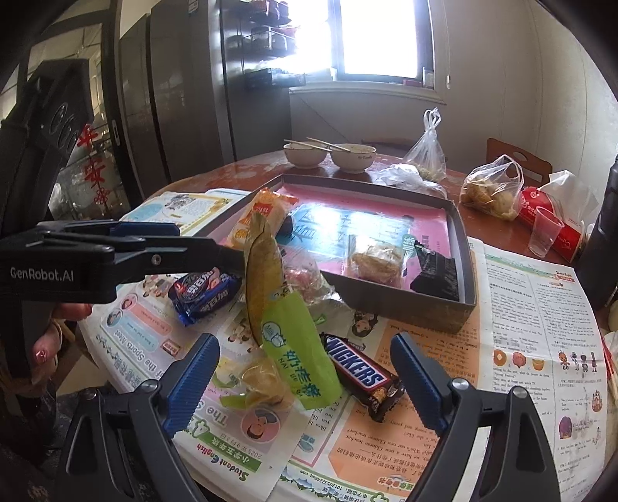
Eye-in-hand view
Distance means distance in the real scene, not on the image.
Determine the distance from the spot at pixel (x=180, y=174) to the spot at pixel (x=431, y=234).
=> 1237 millimeters
Which is the far one, the spot at pixel (x=386, y=218) or the spot at pixel (x=128, y=378)?
=> the spot at pixel (x=386, y=218)
Camera-to-spot at pixel (x=160, y=99) range?
=> 795 millimeters
Give me the range from the camera to the spot at pixel (x=460, y=164).
=> 1031 millimeters
What's the distance from my viewpoint to the spot at pixel (x=180, y=174)?
=> 1065 millimeters
What's the z-distance of the spot at pixel (x=431, y=234) from the camera?
=> 287 millimeters
